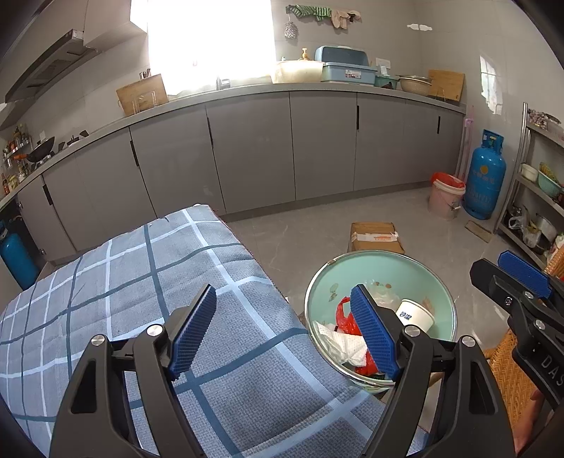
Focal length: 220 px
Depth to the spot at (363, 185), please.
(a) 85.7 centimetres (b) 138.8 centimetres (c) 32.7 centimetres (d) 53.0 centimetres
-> (b)
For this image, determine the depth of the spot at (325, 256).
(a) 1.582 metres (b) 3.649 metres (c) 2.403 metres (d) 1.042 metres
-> (d)
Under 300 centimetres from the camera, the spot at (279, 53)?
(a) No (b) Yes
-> (b)
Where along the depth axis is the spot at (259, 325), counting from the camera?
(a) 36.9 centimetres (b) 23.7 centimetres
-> (b)
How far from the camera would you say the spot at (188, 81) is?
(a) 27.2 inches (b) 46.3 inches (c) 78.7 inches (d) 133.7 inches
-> (b)
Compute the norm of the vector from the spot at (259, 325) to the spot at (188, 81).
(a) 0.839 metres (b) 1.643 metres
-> (b)
